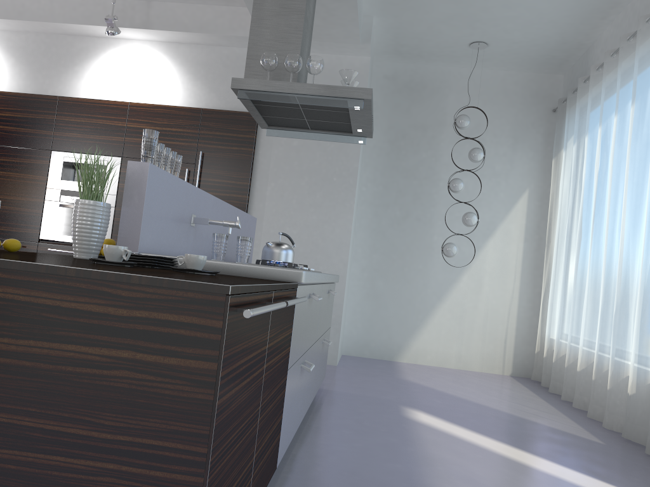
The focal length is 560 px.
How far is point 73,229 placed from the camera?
7.65 feet

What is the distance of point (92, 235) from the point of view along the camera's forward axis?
2.33 metres

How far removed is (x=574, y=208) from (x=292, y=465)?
4031 millimetres

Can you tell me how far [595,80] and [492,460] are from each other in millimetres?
3785

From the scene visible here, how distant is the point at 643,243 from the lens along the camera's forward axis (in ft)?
13.1

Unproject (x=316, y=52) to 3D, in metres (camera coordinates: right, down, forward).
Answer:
(-0.09, -2.00, 5.90)

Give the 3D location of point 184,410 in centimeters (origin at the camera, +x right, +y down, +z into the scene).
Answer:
(-31, 37, 126)

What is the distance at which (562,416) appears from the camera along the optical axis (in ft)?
14.5

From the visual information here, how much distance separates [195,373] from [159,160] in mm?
1567

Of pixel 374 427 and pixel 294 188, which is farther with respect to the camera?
pixel 294 188

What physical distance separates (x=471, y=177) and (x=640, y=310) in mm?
3006

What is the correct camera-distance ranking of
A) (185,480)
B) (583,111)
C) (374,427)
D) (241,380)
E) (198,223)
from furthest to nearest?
(583,111) → (374,427) → (198,223) → (241,380) → (185,480)

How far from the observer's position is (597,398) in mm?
4395

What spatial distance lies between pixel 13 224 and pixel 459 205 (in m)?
4.93

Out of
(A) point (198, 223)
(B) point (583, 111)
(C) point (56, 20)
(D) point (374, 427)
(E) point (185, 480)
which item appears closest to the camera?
(E) point (185, 480)

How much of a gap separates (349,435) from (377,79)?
15.3 ft

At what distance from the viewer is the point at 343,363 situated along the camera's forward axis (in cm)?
592

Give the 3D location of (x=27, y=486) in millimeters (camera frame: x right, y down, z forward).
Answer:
(-676, 554, 1280)

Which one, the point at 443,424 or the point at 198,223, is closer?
the point at 198,223

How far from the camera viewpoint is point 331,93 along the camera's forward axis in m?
3.57

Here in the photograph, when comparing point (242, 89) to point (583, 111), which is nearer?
point (242, 89)

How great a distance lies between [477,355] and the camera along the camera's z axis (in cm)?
640

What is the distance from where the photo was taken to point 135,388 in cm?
127
